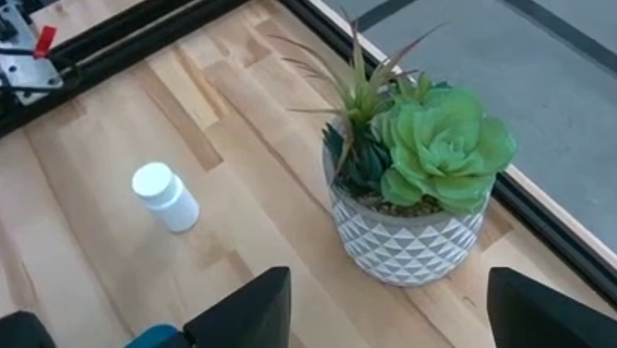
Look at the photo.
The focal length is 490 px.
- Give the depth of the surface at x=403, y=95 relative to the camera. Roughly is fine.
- 34 centimetres
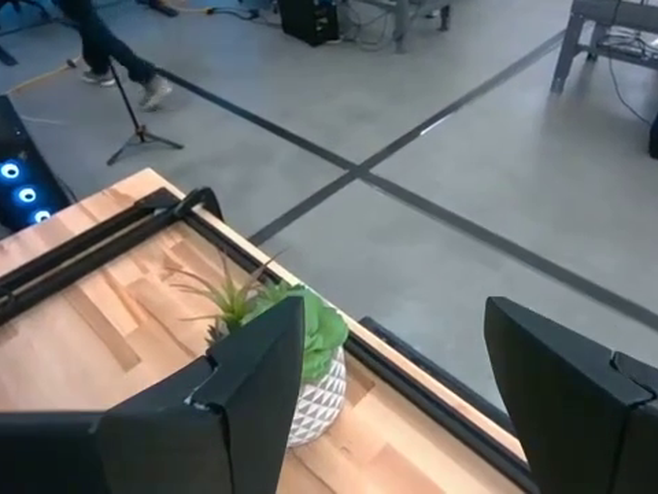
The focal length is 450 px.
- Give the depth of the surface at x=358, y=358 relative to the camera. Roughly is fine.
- 57 centimetres
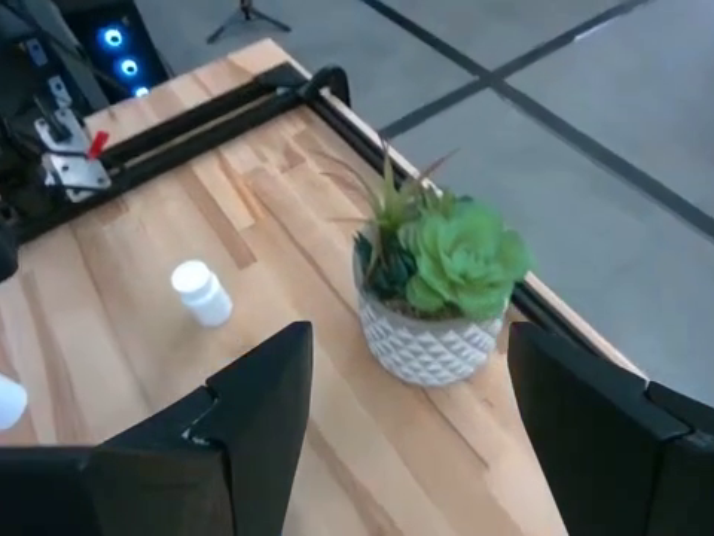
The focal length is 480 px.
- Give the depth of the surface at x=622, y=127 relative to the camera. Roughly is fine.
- 181 centimetres
